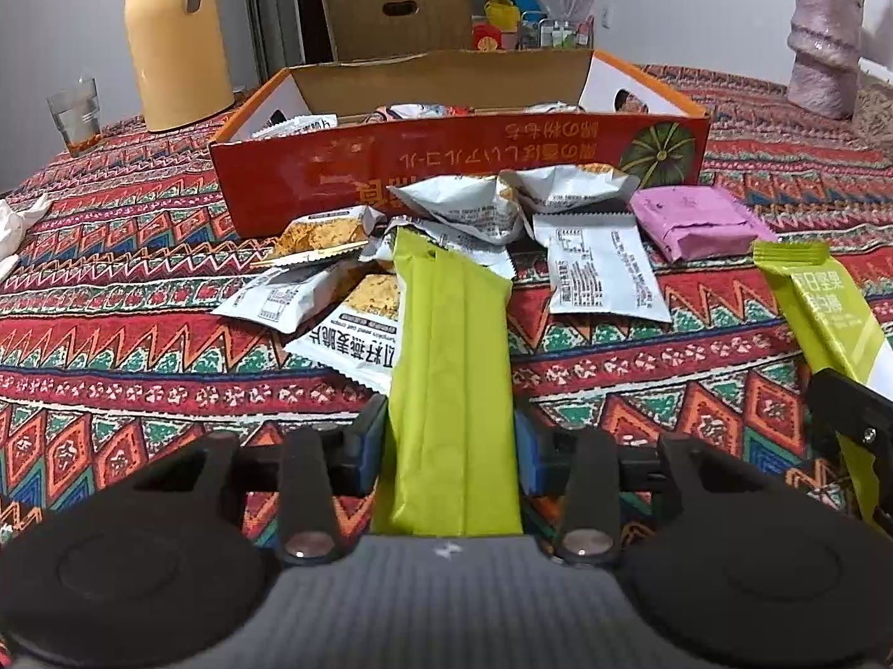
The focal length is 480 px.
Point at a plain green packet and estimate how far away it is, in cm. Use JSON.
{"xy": [449, 474], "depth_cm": 12.1}
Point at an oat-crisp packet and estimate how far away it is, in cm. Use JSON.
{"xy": [356, 339], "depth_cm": 18.4}
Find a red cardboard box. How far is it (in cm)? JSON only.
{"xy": [275, 180], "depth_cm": 27.4}
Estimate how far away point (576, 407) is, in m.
0.18
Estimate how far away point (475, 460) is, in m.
0.13
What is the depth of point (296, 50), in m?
3.95
